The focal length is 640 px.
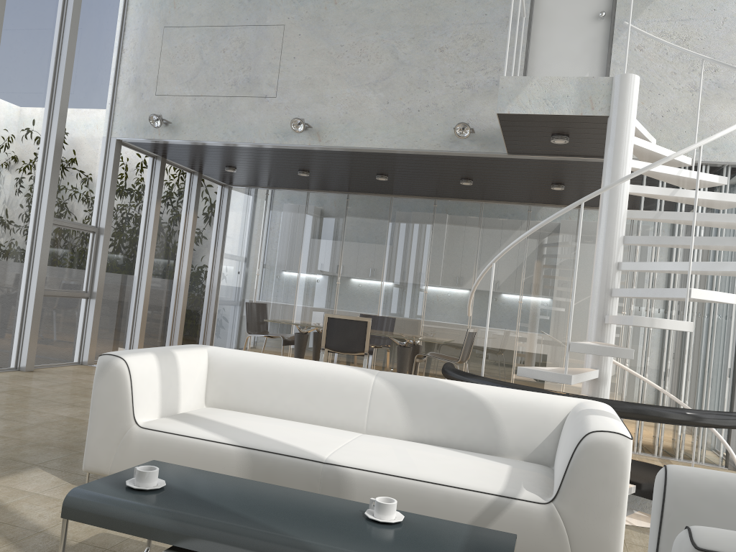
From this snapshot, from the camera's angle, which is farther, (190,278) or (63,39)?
(190,278)

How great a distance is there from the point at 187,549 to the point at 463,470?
4.50 ft

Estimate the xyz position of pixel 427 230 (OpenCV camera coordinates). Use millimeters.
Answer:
(857, -659, 9210)

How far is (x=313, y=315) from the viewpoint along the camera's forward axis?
379 inches

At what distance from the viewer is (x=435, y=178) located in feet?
25.7

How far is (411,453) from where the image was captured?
315 cm

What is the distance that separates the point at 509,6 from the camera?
6338 mm

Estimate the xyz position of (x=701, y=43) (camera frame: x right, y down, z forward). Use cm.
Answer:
(305, -213, 583)

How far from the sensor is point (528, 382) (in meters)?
8.69

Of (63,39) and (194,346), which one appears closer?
(194,346)

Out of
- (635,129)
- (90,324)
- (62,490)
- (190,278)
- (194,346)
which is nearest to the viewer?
(62,490)

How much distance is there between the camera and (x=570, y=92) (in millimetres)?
4901

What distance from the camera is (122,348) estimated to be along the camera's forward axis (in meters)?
8.19

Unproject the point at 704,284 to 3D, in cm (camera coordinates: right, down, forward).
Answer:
(314, 8, 596)

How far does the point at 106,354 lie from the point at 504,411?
210 cm

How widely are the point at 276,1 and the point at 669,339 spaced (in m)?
5.37

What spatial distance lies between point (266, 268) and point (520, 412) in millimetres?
6981

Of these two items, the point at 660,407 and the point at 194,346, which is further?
the point at 194,346

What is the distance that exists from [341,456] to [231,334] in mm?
7286

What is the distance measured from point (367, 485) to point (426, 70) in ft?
15.8

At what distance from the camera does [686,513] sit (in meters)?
1.91

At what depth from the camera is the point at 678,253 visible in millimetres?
5797

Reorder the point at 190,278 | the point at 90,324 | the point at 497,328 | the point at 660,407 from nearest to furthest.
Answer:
the point at 660,407
the point at 90,324
the point at 497,328
the point at 190,278
